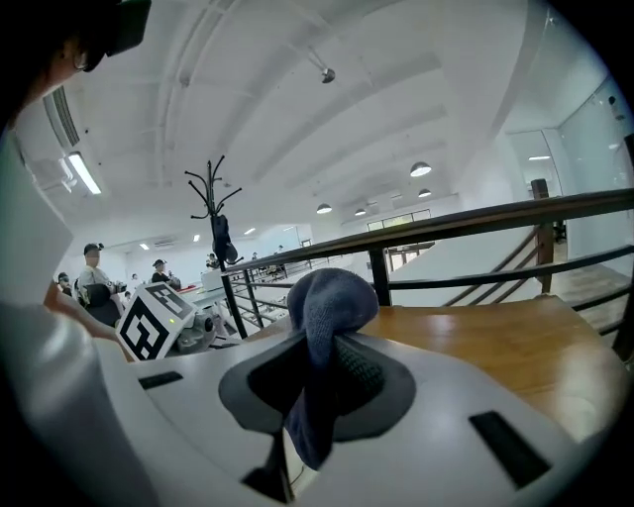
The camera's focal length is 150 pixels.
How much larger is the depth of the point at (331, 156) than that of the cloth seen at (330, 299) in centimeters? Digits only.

431

